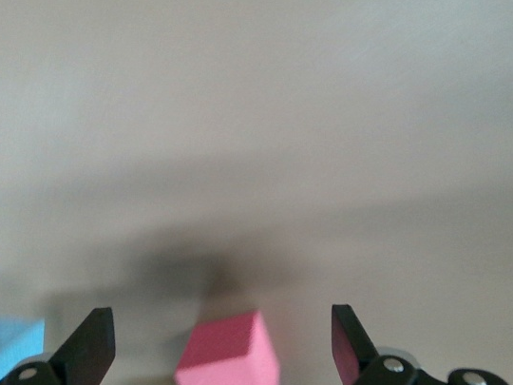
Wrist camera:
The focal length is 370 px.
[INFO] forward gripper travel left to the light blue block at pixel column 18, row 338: 4.5 inches
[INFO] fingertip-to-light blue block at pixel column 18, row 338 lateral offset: 6.6 inches left
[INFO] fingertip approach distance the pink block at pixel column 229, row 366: 3.1 inches
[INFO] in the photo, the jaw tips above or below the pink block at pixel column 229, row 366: above
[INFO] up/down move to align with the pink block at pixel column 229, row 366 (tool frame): 3.1 inches down
